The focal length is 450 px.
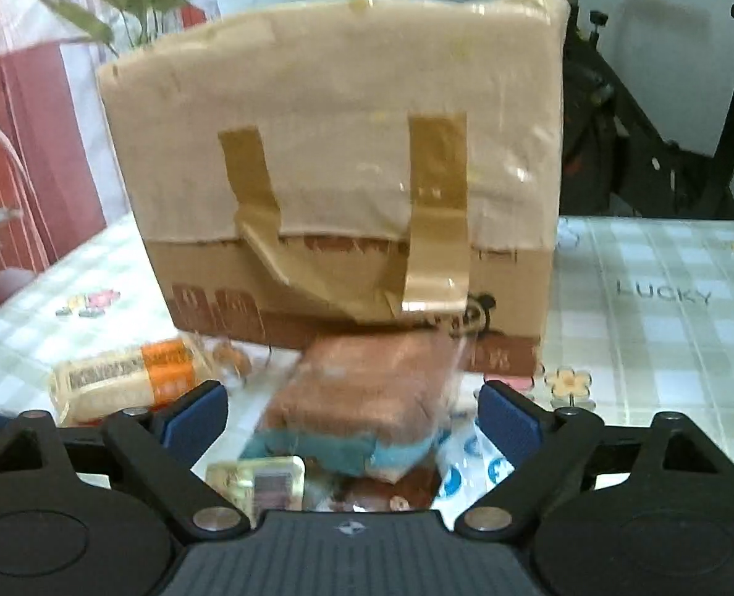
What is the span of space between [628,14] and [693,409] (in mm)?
1420

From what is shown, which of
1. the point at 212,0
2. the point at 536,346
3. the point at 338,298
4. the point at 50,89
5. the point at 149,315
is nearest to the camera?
the point at 536,346

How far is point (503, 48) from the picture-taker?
0.180m

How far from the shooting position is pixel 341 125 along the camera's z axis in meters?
0.223

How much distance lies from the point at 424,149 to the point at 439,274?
0.209ft

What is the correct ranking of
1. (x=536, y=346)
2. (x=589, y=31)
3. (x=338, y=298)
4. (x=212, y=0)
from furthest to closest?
(x=589, y=31), (x=212, y=0), (x=338, y=298), (x=536, y=346)

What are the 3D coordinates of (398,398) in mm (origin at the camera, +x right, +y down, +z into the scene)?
(15, 47, 215)

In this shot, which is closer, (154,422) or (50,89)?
(154,422)

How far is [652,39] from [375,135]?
54.85 inches

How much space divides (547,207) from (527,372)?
0.112 m

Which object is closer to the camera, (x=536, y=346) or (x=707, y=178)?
(x=536, y=346)

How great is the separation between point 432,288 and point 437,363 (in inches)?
2.02

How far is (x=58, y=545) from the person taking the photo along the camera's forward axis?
0.142 feet

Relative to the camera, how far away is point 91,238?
0.604 meters

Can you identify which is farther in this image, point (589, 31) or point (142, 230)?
point (589, 31)

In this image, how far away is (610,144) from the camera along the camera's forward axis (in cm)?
112.7

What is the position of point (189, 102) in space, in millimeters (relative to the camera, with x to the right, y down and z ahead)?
(-104, -115, 240)

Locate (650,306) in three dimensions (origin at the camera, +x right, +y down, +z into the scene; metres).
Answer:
(0.229, 0.009, 0.323)

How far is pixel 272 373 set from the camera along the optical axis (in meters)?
0.321

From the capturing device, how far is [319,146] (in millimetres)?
233

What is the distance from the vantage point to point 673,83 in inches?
41.53

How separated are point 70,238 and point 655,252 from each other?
77.5 cm

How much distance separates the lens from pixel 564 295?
1.159 ft
